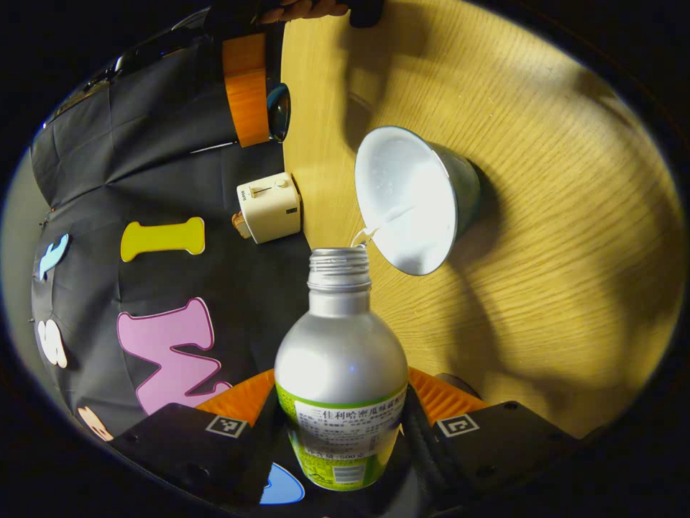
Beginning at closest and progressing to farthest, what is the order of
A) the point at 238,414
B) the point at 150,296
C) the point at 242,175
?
1. the point at 238,414
2. the point at 150,296
3. the point at 242,175

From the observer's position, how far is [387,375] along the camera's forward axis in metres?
0.077

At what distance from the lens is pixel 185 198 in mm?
520

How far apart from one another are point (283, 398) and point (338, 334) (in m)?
0.045

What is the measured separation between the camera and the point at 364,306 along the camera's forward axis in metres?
0.088

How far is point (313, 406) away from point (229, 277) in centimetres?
50.5

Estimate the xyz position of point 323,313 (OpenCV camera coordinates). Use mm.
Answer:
(-8, 24, 86)

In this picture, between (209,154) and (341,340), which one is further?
(209,154)

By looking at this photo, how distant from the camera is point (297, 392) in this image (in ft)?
0.240

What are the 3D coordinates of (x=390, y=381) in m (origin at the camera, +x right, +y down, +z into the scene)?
(0.018, 0.054, 0.077)

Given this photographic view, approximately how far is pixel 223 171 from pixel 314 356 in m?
0.697

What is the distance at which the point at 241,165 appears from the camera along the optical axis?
59.9 centimetres

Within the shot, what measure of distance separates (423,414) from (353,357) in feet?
0.156

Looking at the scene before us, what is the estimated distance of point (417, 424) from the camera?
0.225 ft

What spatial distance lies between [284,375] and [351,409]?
3.1cm

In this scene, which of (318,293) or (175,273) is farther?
(175,273)

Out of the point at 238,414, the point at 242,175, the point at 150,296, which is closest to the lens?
the point at 238,414

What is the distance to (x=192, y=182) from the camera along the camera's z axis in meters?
0.529

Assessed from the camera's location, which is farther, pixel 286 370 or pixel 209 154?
pixel 209 154

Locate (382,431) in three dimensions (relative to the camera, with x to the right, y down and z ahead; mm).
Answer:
(17, 87, 74)

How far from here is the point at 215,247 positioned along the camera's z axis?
0.538 meters

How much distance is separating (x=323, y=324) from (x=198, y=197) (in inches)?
25.78

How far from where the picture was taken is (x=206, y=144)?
0.541 meters
